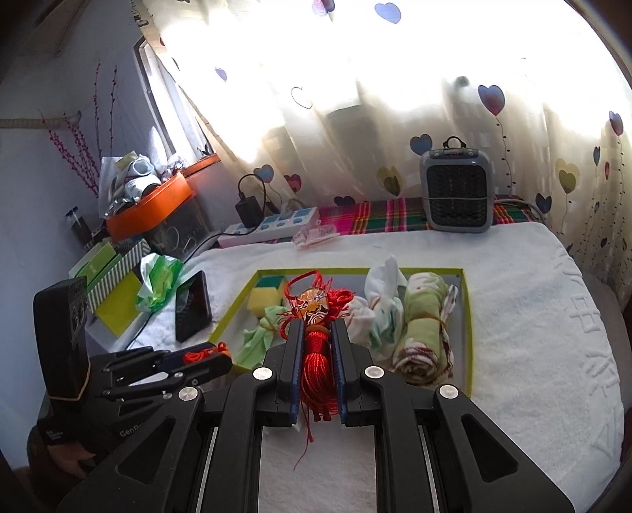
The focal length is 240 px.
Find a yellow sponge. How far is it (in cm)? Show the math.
Position in the image: (262, 296)
Endpoints: (248, 310), (277, 288)
Span in pixels = sqrt((277 - 248)^2 + (310 - 288)^2) = 36 px
Real span: about 4.6 cm
Distance = focal length * real span / span in pixels = 240 * 4.6 / 36 = 30.7 cm
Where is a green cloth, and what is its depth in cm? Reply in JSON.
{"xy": [257, 341], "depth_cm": 25.8}
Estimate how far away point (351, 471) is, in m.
0.14
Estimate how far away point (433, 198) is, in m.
0.33
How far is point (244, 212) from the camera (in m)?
0.53
